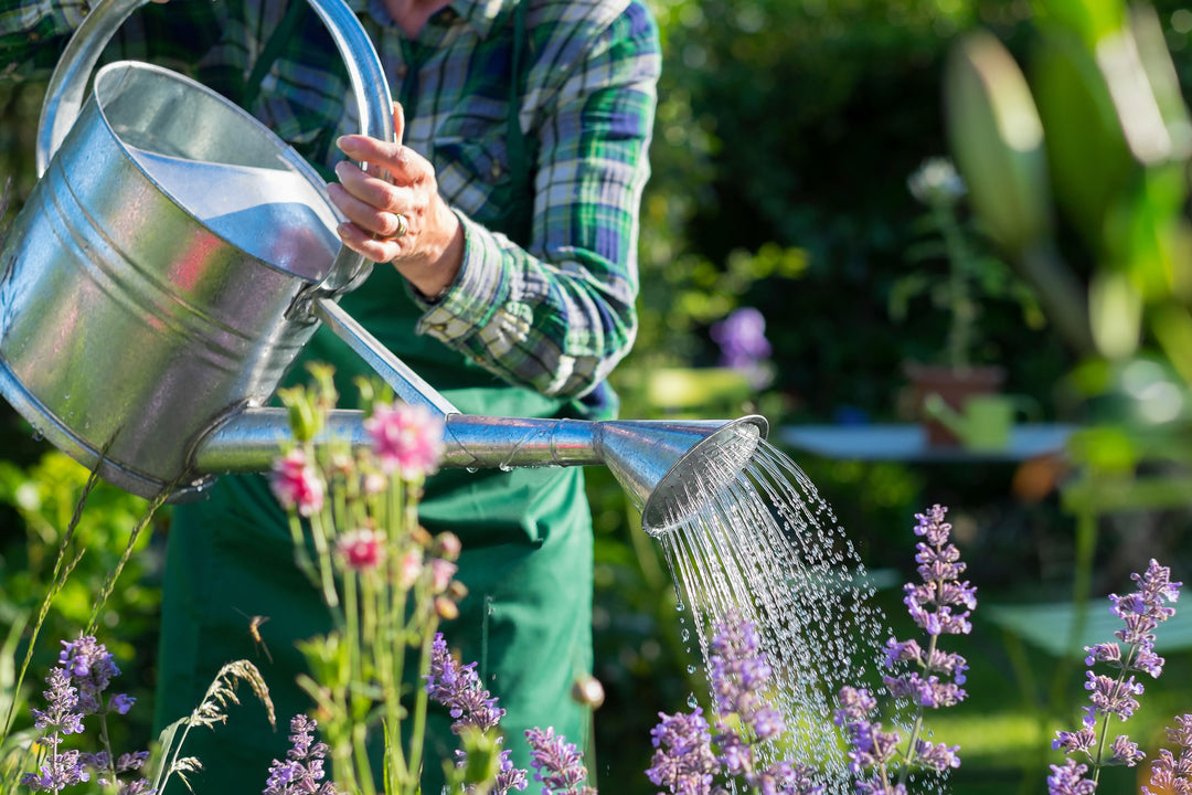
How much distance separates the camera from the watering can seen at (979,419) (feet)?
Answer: About 9.1 feet.
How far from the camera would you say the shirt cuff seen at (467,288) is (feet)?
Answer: About 4.7 feet.
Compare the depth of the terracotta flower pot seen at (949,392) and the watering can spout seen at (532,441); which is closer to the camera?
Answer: The watering can spout.
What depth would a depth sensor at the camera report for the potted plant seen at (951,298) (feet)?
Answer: About 10.9 feet.
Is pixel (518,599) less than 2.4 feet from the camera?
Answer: No.
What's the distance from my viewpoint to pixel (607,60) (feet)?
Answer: About 5.0 feet.
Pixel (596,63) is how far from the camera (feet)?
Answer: About 5.0 feet.
